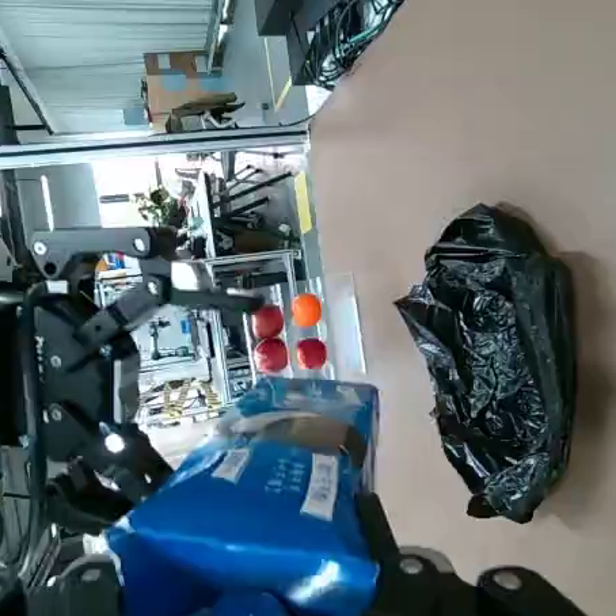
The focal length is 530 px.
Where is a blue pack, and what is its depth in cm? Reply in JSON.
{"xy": [243, 555], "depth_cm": 11.1}
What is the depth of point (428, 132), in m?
0.79
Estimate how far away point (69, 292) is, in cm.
24.9
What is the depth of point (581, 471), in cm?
57.9
